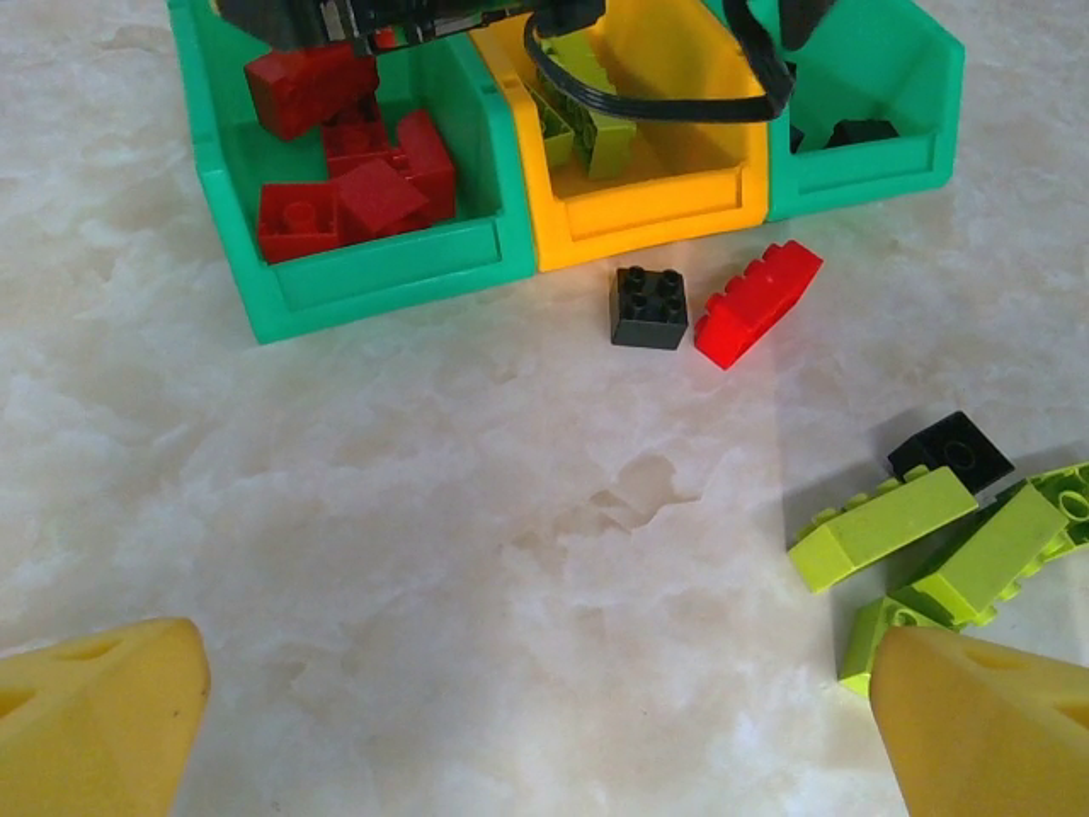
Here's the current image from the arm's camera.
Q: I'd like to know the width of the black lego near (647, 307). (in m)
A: About 0.034 m, judging by the image.
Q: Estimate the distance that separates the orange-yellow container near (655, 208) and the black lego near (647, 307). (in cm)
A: Looks like 4.8 cm.
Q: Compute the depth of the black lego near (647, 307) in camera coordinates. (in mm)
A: 296 mm, roughly.
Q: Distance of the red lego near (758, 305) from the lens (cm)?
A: The camera is 29.4 cm from the red lego near (758, 305).
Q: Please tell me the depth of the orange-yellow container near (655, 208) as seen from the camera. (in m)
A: Close to 0.306 m.
